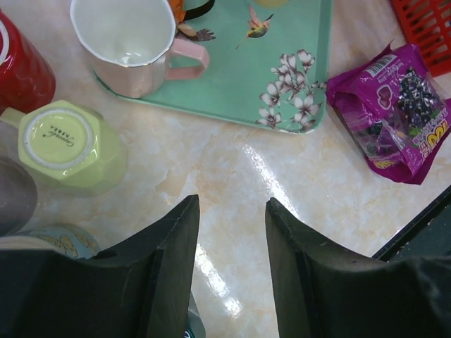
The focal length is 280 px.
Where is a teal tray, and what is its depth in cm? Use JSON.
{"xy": [266, 84], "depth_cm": 38.3}
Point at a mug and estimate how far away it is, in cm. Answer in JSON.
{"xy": [127, 39], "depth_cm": 29.6}
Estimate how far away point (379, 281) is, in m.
0.040
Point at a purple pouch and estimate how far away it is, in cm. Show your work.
Pixel: (389, 105)
Opposite edges: (366, 64), (430, 166)
Apparent span = √((430 − 366)² + (166 − 64)²) = 120 px
True span ≈ 16.5 cm
Distance = focal length × true span / apparent span = 280 × 16.5 / 120 = 38.5 cm
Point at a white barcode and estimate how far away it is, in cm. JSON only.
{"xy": [385, 60], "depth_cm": 36.5}
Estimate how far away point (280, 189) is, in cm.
37.5
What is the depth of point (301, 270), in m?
0.072
